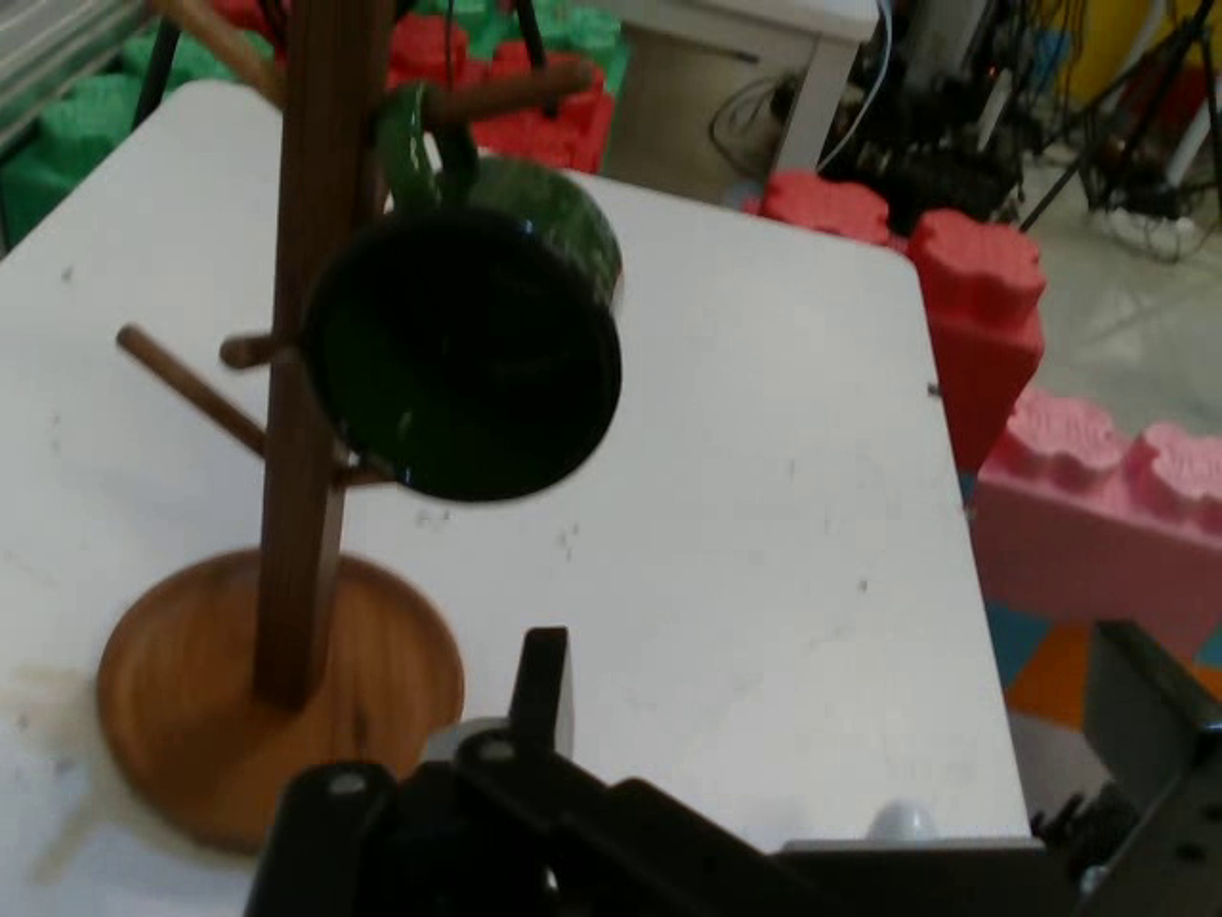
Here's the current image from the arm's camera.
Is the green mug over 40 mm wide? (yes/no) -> Yes
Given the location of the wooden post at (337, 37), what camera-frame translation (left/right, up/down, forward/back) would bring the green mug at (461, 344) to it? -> 20 mm left, 70 mm up, 90 mm back
